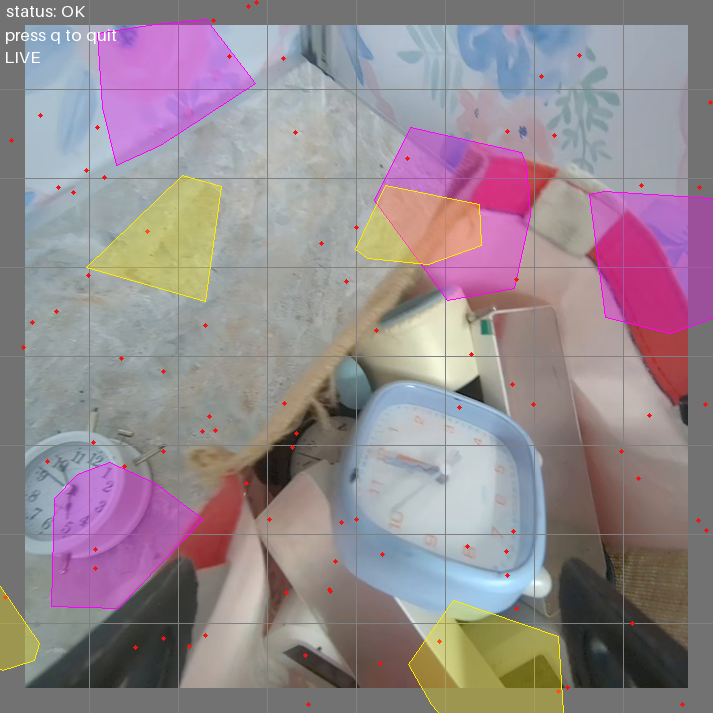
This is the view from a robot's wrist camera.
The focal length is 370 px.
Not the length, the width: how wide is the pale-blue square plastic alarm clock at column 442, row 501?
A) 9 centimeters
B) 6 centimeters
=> A)
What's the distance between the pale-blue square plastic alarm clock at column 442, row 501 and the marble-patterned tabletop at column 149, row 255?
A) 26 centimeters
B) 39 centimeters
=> B)
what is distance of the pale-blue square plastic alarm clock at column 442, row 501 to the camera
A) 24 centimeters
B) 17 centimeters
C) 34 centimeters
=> B)
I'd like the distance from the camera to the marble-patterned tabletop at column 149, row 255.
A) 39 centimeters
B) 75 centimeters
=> A)
